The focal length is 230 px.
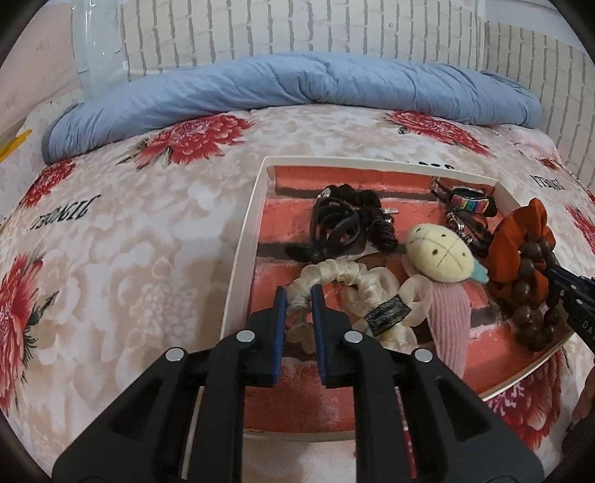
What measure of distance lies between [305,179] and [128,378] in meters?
0.24

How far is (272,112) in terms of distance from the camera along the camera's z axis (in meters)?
0.48

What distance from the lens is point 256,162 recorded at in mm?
296

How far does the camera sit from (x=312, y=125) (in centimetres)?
40.3

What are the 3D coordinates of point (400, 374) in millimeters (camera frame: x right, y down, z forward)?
(35, 47, 63)

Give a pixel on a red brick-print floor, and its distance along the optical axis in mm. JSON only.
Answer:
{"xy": [267, 284], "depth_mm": 161}

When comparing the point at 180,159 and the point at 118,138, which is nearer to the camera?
the point at 180,159

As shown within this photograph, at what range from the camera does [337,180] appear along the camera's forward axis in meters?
0.24

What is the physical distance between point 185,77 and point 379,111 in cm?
53.6

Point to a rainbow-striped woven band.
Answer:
(468, 202)

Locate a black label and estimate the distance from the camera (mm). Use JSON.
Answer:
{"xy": [388, 314], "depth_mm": 111}

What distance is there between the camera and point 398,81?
489 millimetres

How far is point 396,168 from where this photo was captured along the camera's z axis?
0.774 feet

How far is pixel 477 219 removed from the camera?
20.7 centimetres

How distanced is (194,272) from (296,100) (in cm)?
51.5

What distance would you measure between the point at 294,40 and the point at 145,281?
1.00 m

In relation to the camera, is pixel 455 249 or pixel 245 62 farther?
pixel 245 62

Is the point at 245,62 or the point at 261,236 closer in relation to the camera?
the point at 261,236

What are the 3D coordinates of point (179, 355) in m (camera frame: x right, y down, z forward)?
(-0.041, 0.041, 0.064)

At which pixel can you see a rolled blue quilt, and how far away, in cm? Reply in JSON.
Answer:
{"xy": [282, 86], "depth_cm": 47.9}

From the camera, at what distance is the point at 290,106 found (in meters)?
0.52
